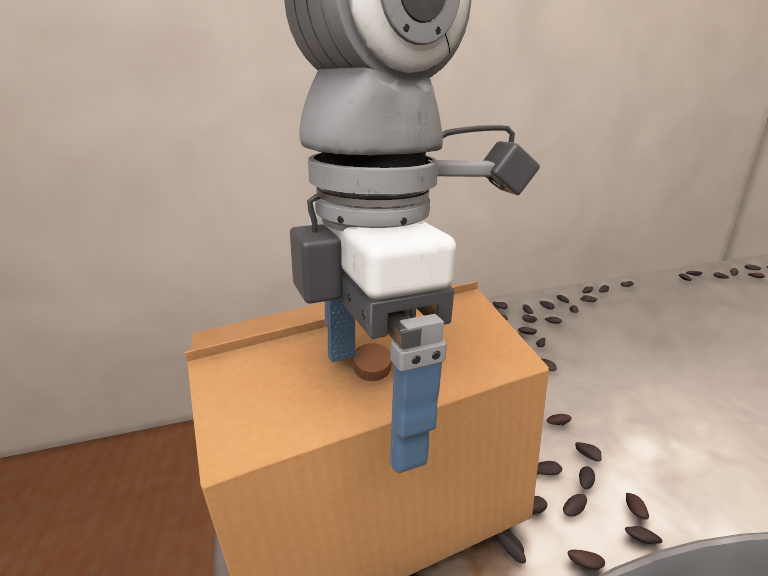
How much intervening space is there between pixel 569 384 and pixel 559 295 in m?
0.312

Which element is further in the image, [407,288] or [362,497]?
[362,497]

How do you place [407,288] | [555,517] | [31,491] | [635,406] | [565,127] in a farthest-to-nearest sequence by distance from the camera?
[565,127], [31,491], [635,406], [555,517], [407,288]

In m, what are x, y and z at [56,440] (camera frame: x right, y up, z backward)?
(-1.230, -0.573, -1.668)

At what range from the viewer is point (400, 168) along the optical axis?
0.211 meters

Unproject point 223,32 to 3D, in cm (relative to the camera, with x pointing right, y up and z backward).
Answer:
(-48.6, 77.3, -134.4)

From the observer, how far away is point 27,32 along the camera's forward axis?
120.8 cm

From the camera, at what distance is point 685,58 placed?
1878mm

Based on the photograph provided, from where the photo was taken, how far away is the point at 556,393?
25.90 inches

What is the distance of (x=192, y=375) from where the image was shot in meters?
0.351

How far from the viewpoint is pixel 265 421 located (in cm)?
32.1

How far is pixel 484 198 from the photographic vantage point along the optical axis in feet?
6.025

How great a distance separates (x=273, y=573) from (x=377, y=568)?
0.094m

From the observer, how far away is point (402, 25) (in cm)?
18.2

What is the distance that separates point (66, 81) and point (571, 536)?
5.291 ft

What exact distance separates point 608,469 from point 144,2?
1.576 meters

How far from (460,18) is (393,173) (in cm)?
7.4

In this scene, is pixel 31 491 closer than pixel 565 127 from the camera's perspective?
Yes

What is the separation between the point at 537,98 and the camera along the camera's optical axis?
174.0 centimetres

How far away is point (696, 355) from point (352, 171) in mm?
782

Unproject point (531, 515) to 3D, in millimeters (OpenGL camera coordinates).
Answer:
(148, -228, -446)

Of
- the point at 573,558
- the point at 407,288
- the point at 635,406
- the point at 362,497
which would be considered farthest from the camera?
the point at 635,406

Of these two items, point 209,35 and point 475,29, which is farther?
point 475,29
